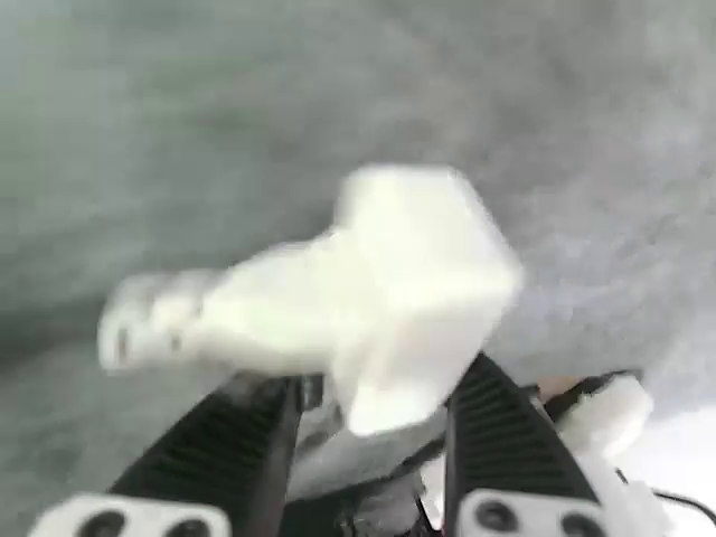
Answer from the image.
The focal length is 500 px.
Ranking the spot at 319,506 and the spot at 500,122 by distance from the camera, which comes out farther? Between the spot at 319,506 and the spot at 500,122, the more distant from the lens is the spot at 319,506.
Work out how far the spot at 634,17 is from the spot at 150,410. distance from the spot at 634,17 to the spot at 150,410 is roughly 13.4 cm
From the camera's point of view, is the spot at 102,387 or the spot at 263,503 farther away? Of the pair the spot at 263,503 and the spot at 102,387, the one farther out is the spot at 102,387.
